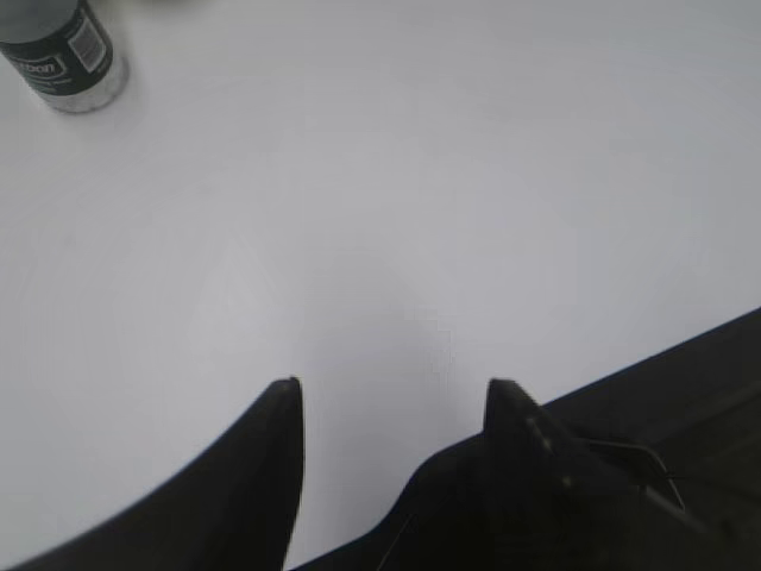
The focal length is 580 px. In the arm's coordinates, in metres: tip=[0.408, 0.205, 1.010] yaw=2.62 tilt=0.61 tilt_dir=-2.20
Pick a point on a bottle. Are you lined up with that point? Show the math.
Bottle: at (54, 41)
Where the gripper would land if it went straight down: (356, 418)
Gap right in the picture ≈ -0.172 m
Gap up in the picture ≈ 0.199 m
Picture right, in the arm's axes = (cos(yaw), sin(yaw)) = (cos(2.62), sin(2.62)) = (-0.867, 0.498)
Picture up, in the arm's axes = (-sin(yaw), cos(yaw)) = (-0.498, -0.867)
Move = gap right × picture right + gap up × picture up = -0.172 × (-0.867, 0.498) + 0.199 × (-0.498, -0.867) = (0.050, -0.258) m
New position = tip + move = (0.408, 0.205) + (0.050, -0.258) = (0.458, -0.053) m
Length of the move = √(0.050² + (-0.258)²) = 0.263 m
Lined up (within 0.02 m)? 0.263 ≥ 0.02, so no
